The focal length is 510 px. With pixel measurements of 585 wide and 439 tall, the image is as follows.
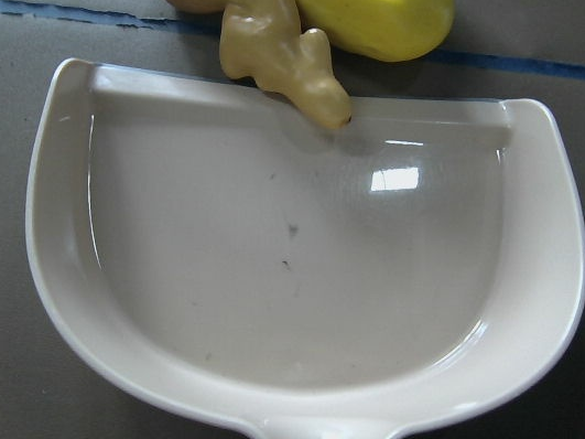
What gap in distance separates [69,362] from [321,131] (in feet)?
0.519

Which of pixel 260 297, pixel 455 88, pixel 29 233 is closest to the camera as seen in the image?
pixel 29 233

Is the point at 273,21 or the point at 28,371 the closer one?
the point at 28,371

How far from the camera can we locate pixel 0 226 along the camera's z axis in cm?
22.7

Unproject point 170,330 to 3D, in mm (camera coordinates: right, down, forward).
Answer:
(-53, 48, 220)

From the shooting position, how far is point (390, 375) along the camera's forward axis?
225 millimetres

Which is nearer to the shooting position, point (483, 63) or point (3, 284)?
point (3, 284)

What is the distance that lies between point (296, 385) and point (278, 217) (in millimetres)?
76

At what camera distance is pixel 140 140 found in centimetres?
24.9

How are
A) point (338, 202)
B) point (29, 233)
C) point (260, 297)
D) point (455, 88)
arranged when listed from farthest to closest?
point (455, 88)
point (338, 202)
point (260, 297)
point (29, 233)

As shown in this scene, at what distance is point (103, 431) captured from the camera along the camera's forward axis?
8.04 inches

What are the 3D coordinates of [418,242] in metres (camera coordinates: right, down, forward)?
(0.060, 0.011, 0.249)

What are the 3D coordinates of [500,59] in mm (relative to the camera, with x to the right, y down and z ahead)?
(120, -92, 298)

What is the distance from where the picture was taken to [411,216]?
0.253 meters

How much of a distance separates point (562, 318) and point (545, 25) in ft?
0.635

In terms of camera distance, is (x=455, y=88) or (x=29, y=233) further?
(x=455, y=88)

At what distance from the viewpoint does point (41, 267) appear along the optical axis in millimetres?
198

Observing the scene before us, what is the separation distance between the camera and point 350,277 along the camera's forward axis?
0.238 metres

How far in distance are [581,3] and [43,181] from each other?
1.075 feet

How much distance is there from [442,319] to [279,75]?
13.8cm

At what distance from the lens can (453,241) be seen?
25.1 centimetres

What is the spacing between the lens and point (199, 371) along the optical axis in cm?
21.6
